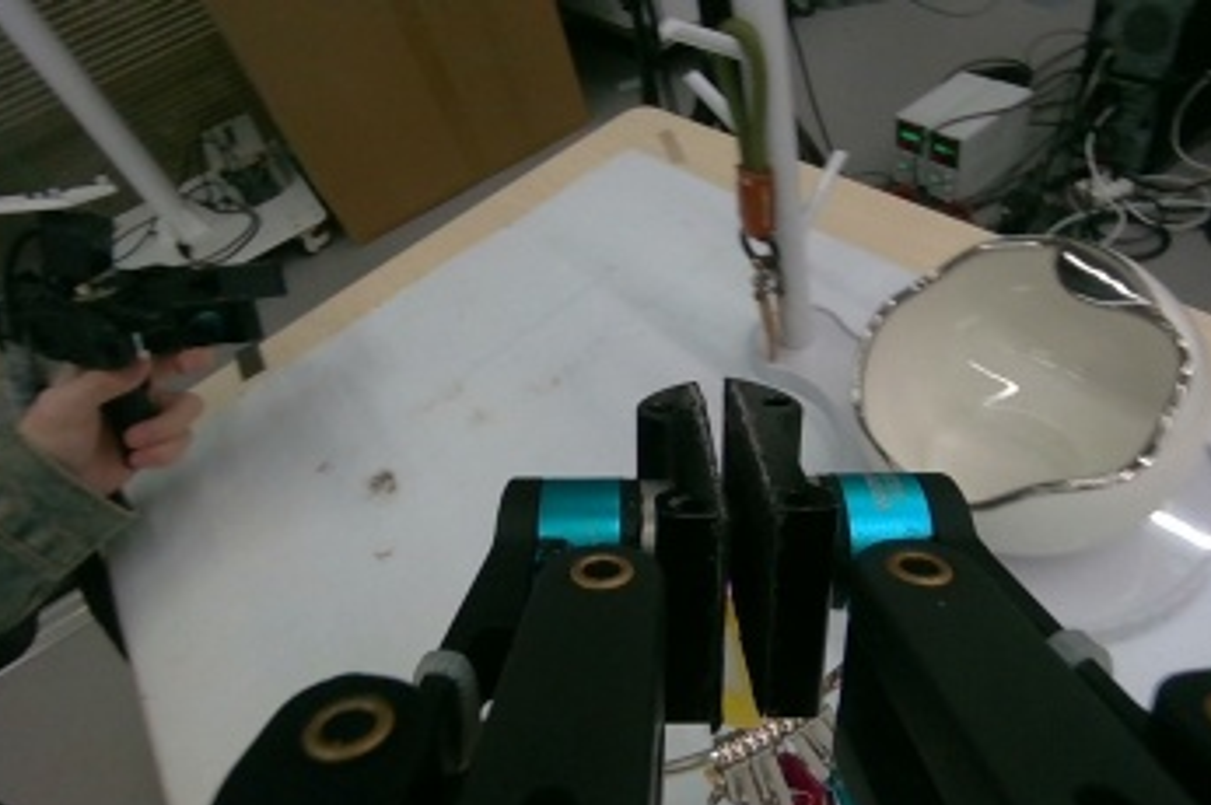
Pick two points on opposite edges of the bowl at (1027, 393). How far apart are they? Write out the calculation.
Real size ~ 13.4 cm
Opposite edges: (927, 276), (1158, 507)
Apparent size = sqrt((1158 - 927)**2 + (507 - 276)**2) = 327 px
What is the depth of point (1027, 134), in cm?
151.8
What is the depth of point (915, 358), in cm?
36.0
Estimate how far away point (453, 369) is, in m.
0.534
